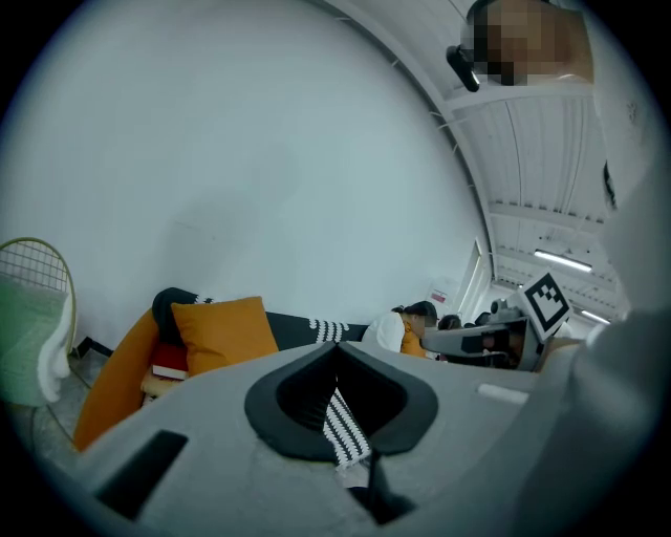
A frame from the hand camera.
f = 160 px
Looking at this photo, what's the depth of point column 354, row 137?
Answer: 80.7 cm
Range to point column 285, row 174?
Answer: 68.5 cm
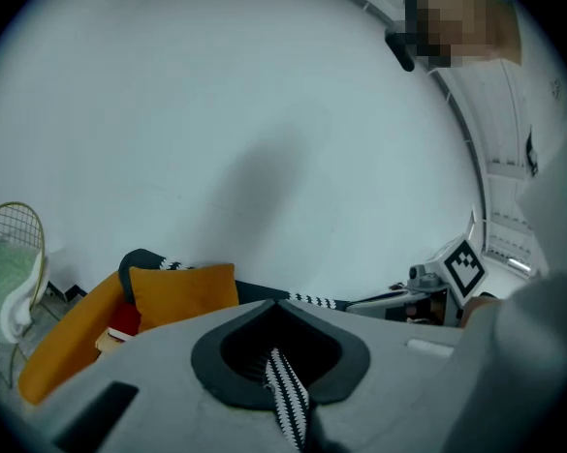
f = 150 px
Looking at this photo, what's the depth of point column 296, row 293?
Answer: 72.9 cm
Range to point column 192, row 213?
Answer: 52.2 cm
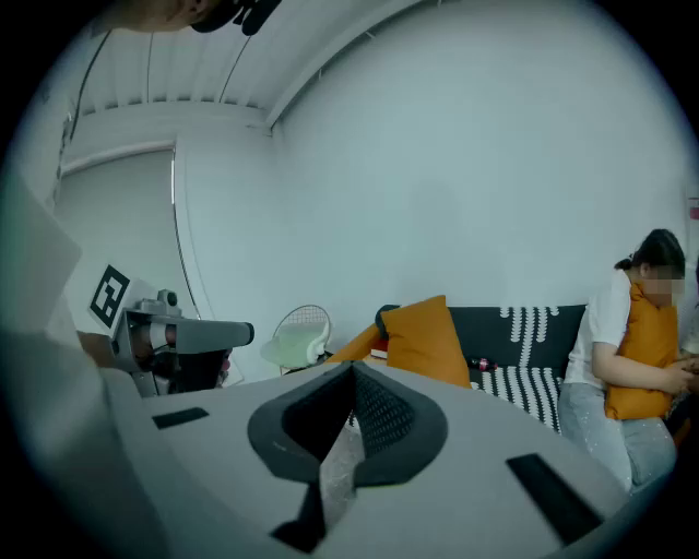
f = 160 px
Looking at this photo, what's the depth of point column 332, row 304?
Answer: 160.6 cm
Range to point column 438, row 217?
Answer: 82.3 cm
